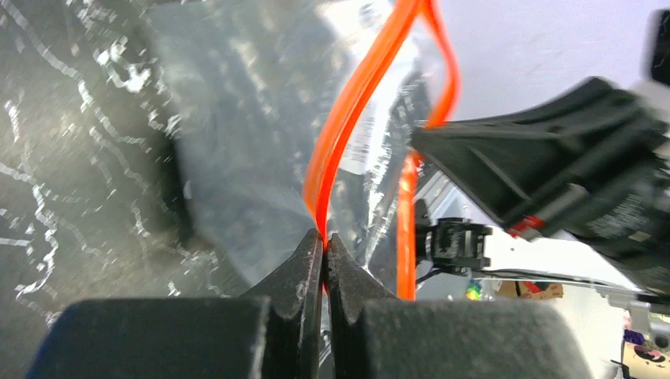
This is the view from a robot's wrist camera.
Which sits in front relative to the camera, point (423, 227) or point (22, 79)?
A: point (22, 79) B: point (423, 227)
A

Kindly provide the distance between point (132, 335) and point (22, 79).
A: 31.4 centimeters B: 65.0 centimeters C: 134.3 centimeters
A

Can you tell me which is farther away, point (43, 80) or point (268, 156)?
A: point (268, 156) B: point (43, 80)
A

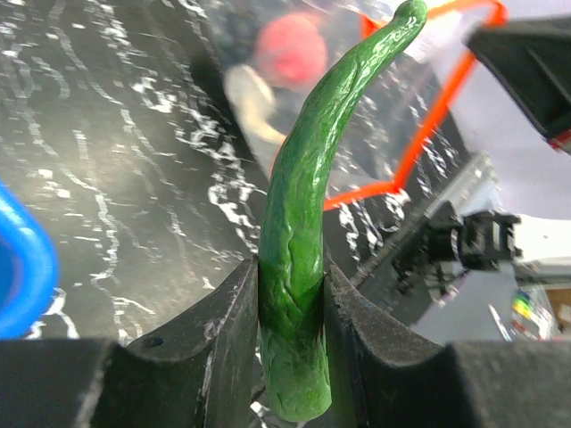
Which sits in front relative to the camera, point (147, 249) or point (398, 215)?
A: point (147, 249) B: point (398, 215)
A

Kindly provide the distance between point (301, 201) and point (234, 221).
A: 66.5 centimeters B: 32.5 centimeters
B

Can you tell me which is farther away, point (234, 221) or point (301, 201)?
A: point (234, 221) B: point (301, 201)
A

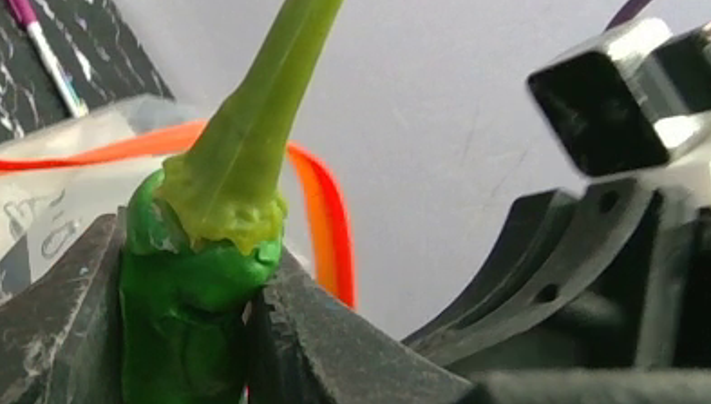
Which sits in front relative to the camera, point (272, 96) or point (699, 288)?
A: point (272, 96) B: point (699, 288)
A

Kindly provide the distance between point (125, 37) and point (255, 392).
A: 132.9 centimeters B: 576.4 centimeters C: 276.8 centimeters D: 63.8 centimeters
D

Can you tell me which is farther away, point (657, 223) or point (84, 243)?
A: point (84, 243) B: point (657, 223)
B

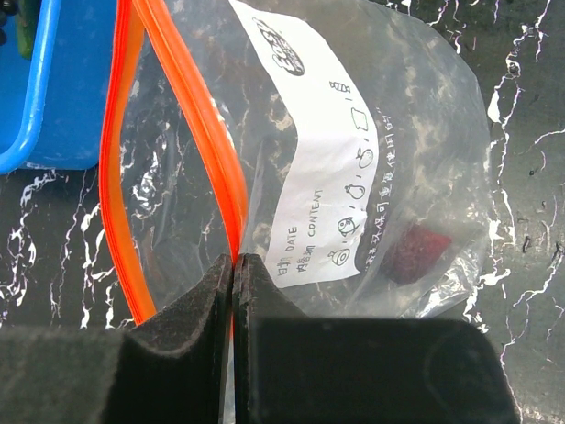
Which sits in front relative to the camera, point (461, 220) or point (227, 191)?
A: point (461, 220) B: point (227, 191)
B

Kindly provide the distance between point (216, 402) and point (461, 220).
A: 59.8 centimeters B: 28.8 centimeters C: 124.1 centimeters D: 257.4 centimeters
B

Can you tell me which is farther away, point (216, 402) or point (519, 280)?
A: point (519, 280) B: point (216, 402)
A

